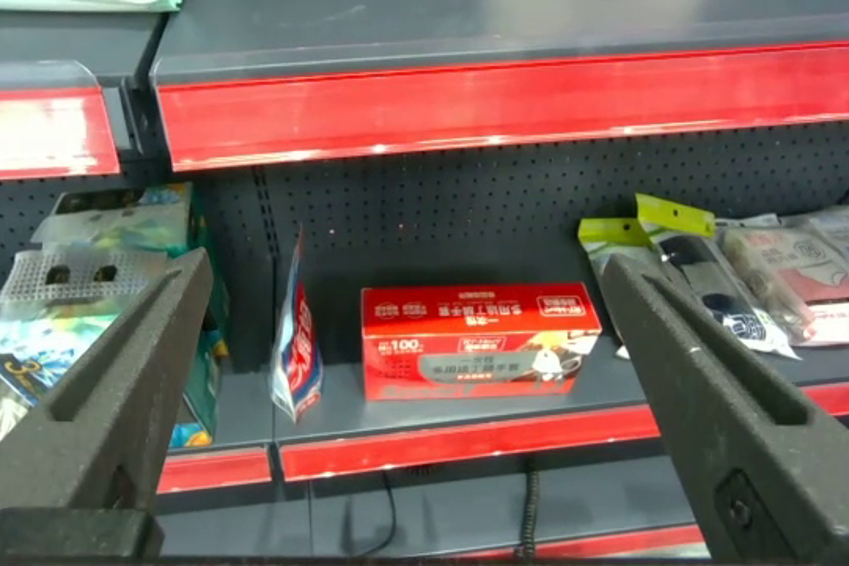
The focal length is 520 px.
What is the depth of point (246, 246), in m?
0.72
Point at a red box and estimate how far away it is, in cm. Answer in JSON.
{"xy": [475, 340], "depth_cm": 51.5}
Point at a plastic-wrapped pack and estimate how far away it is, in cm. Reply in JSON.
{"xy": [678, 225], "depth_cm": 71.1}
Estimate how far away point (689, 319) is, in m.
0.10
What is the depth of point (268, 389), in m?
0.60
